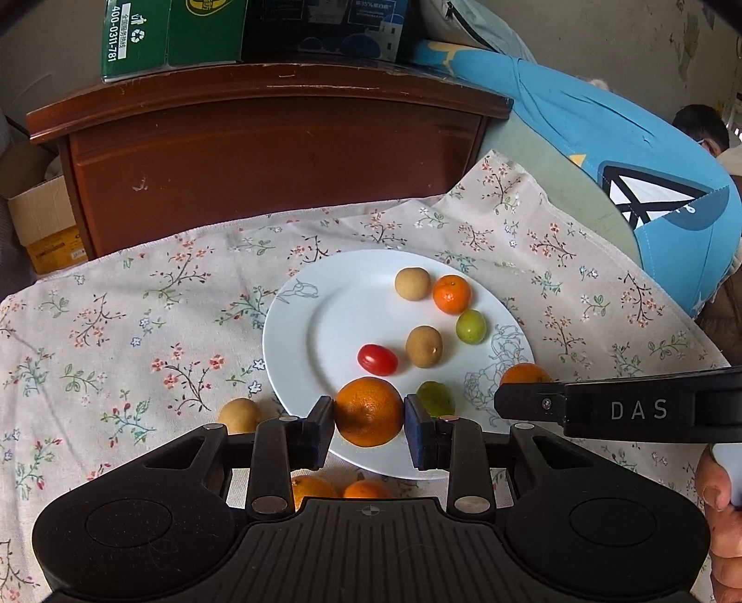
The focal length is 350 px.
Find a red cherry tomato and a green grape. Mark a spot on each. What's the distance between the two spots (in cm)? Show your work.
Red cherry tomato: at (377, 358), depth: about 22.4 cm
Green grape: at (471, 326), depth: about 25.8 cm
Gap in the image plane: about 7.5 cm
Depth gap = 25.8 - 22.4 = 3.4 cm
Straight-line distance = sqrt(gap in the image plane^2 + depth gap^2) = sqrt(7.5^2 + 3.4^2) = 8.2 cm
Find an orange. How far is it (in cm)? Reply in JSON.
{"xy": [369, 411], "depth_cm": 13.9}
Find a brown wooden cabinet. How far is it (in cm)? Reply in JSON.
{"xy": [278, 153], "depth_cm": 28.4}
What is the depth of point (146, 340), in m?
0.218
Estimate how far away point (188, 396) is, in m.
0.198
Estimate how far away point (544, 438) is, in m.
0.086
